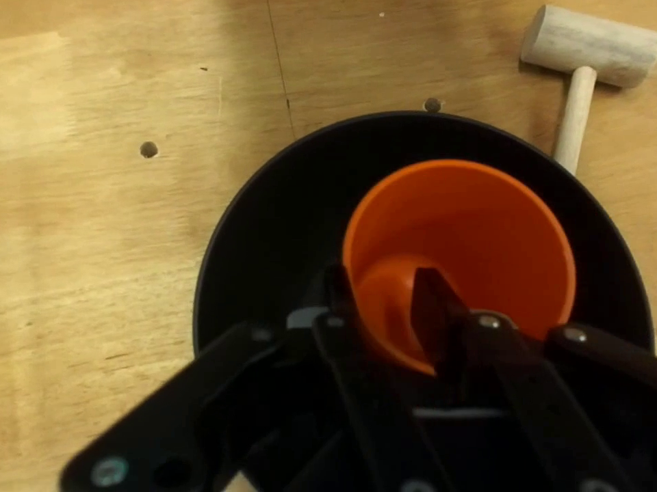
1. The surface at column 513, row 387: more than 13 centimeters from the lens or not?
No
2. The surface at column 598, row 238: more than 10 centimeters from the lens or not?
Yes
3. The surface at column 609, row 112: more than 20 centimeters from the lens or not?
Yes
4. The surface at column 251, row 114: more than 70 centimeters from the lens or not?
No
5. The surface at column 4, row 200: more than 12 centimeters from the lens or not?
Yes
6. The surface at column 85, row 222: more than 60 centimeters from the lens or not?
No
